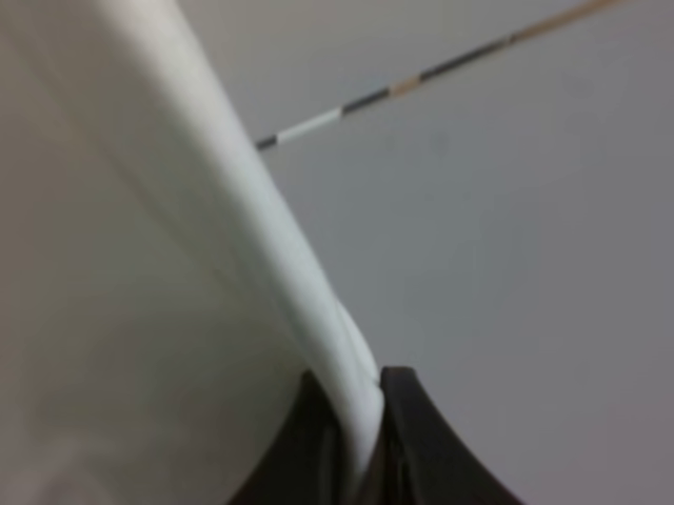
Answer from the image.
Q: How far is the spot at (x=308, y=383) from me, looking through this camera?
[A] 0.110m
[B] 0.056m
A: [A] 0.110m
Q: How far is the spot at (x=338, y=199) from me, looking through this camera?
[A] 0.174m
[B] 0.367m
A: [B] 0.367m
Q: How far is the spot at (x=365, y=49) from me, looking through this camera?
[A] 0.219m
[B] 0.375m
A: [B] 0.375m
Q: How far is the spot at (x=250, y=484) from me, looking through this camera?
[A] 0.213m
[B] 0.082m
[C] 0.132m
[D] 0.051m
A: [B] 0.082m
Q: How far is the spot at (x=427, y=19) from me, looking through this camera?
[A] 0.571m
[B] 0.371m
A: [B] 0.371m
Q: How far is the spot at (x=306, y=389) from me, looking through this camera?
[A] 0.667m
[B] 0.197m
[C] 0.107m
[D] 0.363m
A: [C] 0.107m
